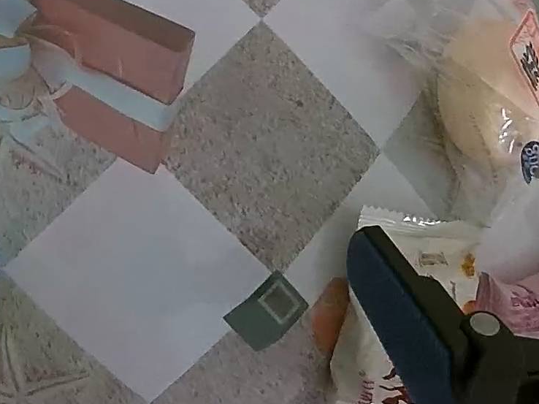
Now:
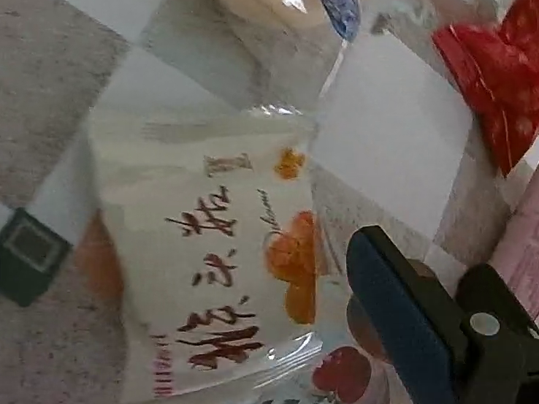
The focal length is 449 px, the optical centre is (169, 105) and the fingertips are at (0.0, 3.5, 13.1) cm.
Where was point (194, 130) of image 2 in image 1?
[420, 230]
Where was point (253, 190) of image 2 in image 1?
[447, 281]
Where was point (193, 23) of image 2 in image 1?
[419, 140]
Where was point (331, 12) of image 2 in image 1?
[524, 162]
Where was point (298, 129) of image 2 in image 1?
[475, 239]
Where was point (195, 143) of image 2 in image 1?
[416, 240]
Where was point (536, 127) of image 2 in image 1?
out of view
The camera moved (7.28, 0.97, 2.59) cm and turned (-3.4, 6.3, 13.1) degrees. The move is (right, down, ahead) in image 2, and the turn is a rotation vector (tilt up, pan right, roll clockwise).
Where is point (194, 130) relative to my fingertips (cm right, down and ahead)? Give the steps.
Match in image 1: (420, 230)
Lens distortion: too large to triangulate
Estimated depth ≈ 12.0 cm
Right of the camera = (x − centre x) × depth ÷ focal length = (194 − 169) × 12.0 ÷ 449 = 0.7 cm
Down from the camera = (y − centre y) × depth ÷ focal length = (130 − 105) × 12.0 ÷ 449 = 0.7 cm
Offset = (right, down, depth) − fingertips = (0.7, 0.7, 12.0) − (0.0, 3.5, 13.1) = (0.7, -2.8, -1.1) cm
Between the fingers? no
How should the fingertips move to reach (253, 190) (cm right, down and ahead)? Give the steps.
Match in image 1: (447, 281)
Lens distortion: too large to triangulate
Estimated depth ≈ 11.7 cm
Right of the camera = (x − centre x) × depth ÷ focal length = (253 − 169) × 11.7 ÷ 449 = 2.2 cm
Down from the camera = (y − centre y) × depth ÷ focal length = (190 − 105) × 11.7 ÷ 449 = 2.2 cm
Offset = (right, down, depth) − fingertips = (2.2, 2.2, 11.7) − (0.0, 3.5, 13.1) = (2.2, -1.3, -1.4) cm
Between the fingers? maybe
